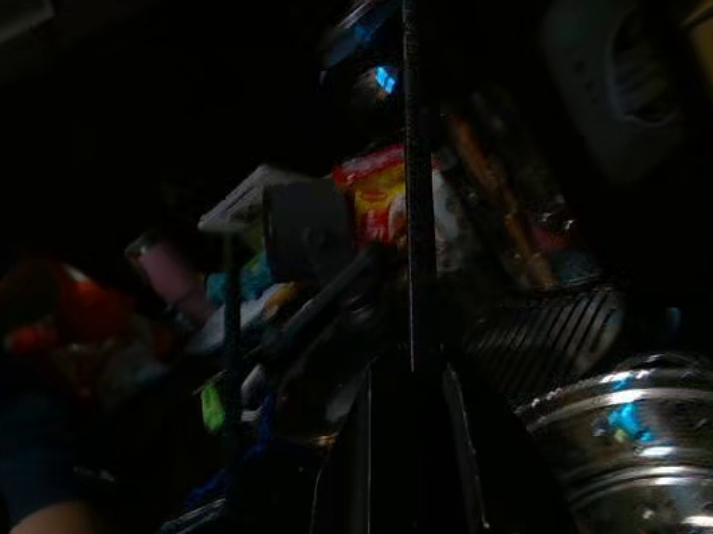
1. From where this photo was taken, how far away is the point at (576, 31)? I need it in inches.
Maybe 11.3 in.
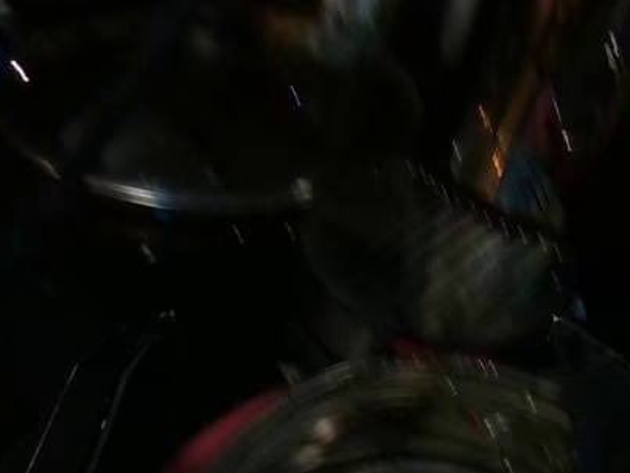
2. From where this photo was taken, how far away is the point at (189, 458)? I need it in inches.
Maybe 7.1 in.
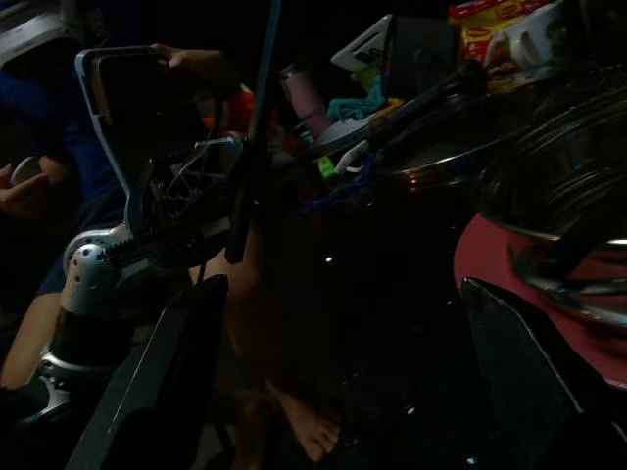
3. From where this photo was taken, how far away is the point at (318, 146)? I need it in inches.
Maybe 35.8 in.
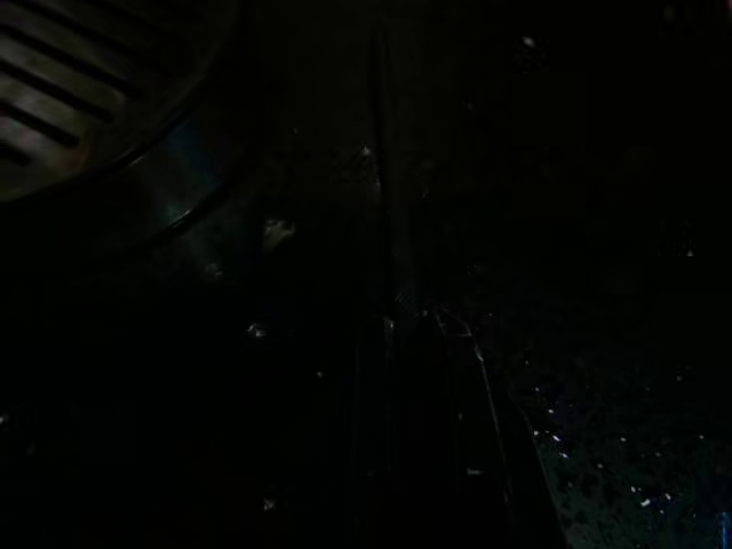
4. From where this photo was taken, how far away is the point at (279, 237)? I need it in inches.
Maybe 6.3 in.
